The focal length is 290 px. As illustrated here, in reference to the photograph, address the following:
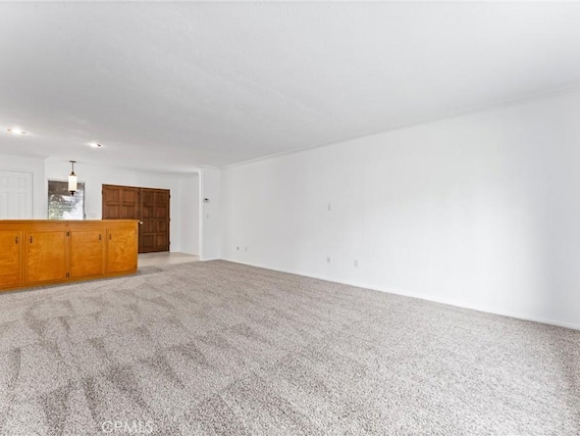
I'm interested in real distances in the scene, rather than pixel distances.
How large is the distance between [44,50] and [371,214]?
14.1 feet

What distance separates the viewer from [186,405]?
1668 mm

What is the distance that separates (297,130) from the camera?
14.6 feet

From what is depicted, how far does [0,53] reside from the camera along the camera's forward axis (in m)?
2.26

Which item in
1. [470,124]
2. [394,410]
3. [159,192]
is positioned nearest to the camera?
[394,410]

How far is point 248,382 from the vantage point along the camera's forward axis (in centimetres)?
192

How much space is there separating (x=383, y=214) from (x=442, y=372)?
269cm

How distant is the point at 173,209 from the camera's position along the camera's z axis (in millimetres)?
9291

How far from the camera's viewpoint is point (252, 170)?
6.84m

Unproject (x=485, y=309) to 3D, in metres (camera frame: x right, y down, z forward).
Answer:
(2.36, 1.11, 3.56)

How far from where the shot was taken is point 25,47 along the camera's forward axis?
2.19 m

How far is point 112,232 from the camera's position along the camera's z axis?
529 cm

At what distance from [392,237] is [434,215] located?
0.68 meters

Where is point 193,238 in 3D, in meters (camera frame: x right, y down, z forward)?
(-3.05, 0.64, 8.90)

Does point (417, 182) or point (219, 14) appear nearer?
point (219, 14)

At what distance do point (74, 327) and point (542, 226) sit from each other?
5.01 metres

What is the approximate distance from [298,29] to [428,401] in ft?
8.55

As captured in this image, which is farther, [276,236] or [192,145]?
[276,236]

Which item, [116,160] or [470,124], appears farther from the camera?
[116,160]

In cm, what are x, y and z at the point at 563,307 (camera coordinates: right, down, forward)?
(286, 94, 312)

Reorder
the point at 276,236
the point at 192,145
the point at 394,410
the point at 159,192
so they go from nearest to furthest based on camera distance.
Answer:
the point at 394,410, the point at 192,145, the point at 276,236, the point at 159,192

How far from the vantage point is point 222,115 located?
3.75 meters

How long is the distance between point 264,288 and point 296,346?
208cm
